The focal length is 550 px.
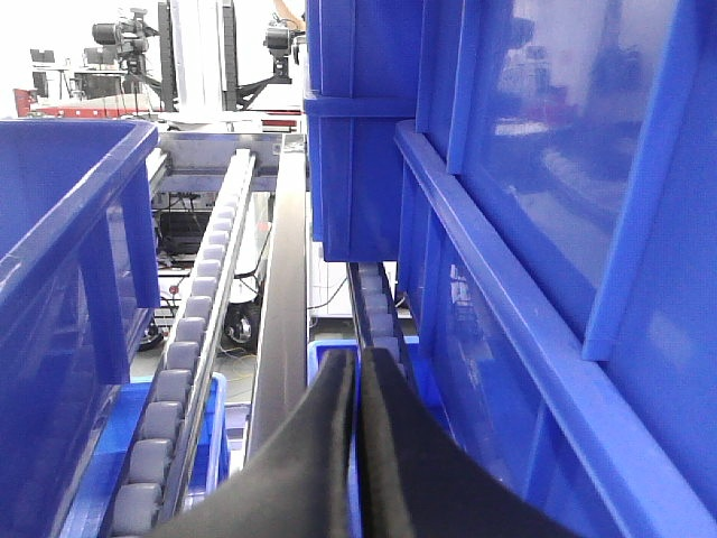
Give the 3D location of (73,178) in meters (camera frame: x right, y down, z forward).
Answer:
(-0.235, -0.061, 0.461)

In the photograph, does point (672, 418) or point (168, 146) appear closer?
point (672, 418)

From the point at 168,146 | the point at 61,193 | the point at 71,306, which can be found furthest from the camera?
the point at 168,146

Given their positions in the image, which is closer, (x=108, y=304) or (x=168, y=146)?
(x=108, y=304)

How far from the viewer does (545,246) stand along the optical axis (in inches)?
9.67

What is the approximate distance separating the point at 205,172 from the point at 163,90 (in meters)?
1.27

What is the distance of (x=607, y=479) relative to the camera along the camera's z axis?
16.0 centimetres

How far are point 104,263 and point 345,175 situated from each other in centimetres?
25.0

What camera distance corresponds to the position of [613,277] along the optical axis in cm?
18.0

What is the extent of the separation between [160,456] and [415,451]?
1.112 ft

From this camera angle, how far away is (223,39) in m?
2.07

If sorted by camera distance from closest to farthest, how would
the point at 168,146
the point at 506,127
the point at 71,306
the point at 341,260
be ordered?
1. the point at 506,127
2. the point at 71,306
3. the point at 341,260
4. the point at 168,146

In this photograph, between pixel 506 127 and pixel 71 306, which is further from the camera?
pixel 71 306

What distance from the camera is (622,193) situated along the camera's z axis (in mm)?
185

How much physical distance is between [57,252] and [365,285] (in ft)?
1.13

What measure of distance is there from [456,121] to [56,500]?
32.0cm

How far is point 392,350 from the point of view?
0.49 metres

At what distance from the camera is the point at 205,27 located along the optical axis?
2088 mm

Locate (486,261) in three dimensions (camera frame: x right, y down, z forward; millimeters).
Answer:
(61, 5, 263)

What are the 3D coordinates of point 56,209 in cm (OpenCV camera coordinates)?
(-16.3, -2.3, 30.3)

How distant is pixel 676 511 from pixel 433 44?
1.180ft

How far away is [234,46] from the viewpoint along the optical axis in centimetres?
209.1

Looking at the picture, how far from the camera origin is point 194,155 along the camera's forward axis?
3.135 feet
